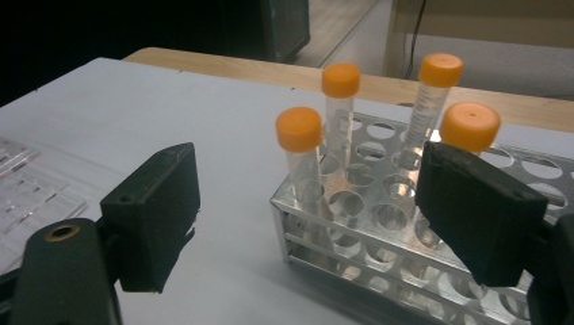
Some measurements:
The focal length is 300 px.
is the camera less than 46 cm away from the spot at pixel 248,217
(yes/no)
Yes
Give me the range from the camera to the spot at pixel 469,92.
Approximately 39.1 cm
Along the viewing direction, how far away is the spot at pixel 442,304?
Approximately 15.4 cm
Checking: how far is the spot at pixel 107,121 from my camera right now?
Approximately 38.5 cm
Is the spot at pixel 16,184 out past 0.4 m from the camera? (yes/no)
No
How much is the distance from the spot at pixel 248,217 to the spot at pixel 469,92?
Approximately 34.0 cm
